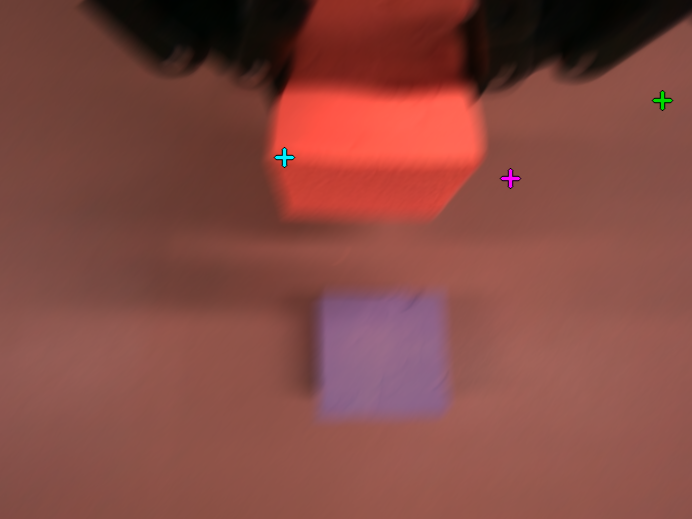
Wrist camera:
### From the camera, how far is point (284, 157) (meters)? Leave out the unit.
0.120

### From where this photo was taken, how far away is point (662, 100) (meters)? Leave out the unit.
0.282

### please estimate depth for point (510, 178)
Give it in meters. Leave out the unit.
0.273

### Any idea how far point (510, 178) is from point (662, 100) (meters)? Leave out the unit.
0.121

